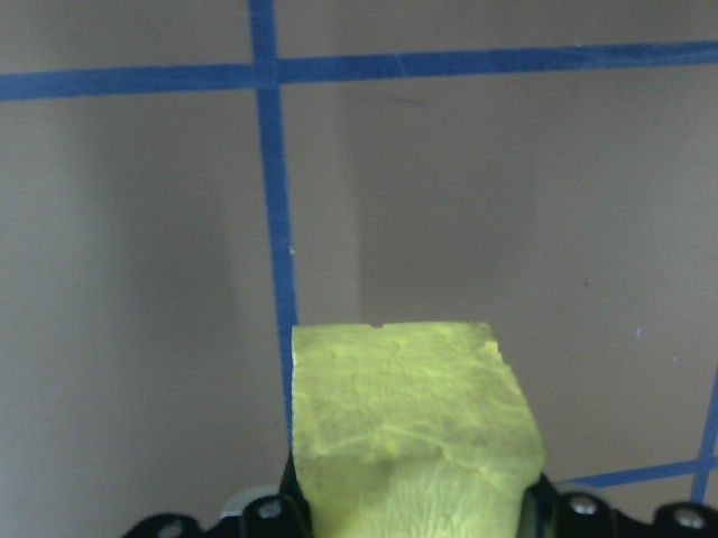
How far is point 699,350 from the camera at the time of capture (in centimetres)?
29.2

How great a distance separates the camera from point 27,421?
9.85 inches

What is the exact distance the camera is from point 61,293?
23.2cm

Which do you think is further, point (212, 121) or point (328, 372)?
point (212, 121)

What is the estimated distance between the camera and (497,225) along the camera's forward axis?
0.250 metres

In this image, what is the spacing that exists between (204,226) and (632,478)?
29.1 cm

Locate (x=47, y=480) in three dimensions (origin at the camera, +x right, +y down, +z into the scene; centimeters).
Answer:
(-16.1, 10.9, 26.2)

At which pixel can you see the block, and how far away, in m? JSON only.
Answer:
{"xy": [411, 425], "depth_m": 0.122}

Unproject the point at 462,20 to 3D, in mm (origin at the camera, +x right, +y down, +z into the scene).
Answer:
(41, -103, 218)

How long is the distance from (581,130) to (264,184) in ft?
0.485

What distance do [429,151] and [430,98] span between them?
23mm

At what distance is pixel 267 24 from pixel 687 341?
271 mm

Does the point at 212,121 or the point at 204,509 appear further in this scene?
the point at 204,509

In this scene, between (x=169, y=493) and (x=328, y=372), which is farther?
(x=169, y=493)

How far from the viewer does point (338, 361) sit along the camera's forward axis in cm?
14.4

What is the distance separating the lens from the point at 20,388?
0.802 feet

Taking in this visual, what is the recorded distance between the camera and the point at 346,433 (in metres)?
0.120

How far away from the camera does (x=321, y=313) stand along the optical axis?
253 millimetres
